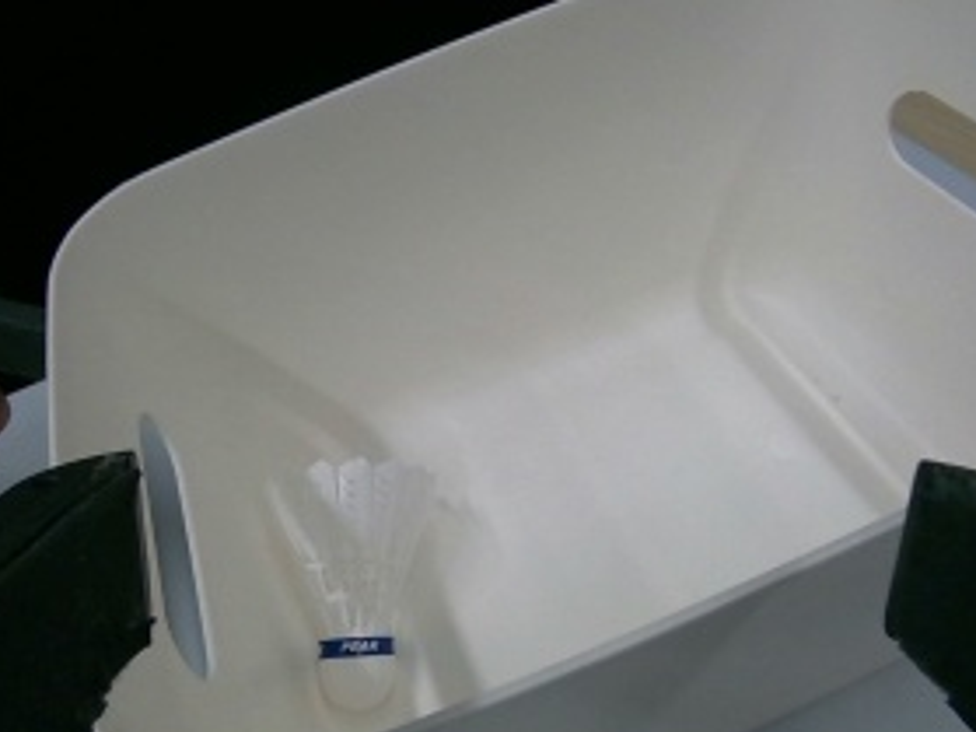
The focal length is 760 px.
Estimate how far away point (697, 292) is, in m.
0.332
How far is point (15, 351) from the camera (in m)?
0.215
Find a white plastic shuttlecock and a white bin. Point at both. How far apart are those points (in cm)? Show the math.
White plastic shuttlecock: pixel (355, 502), depth ~ 30.8 cm
White bin: pixel (582, 271), depth ~ 31.0 cm
Offset in the image plane ~ 13.2 cm
Depth offset = 31.0 - 30.8 = 0.2 cm
Distance = sqrt(offset in the image plane**2 + depth offset**2) = sqrt(13.2**2 + 0.2**2) = 13.2 cm
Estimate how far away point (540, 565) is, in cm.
28.2
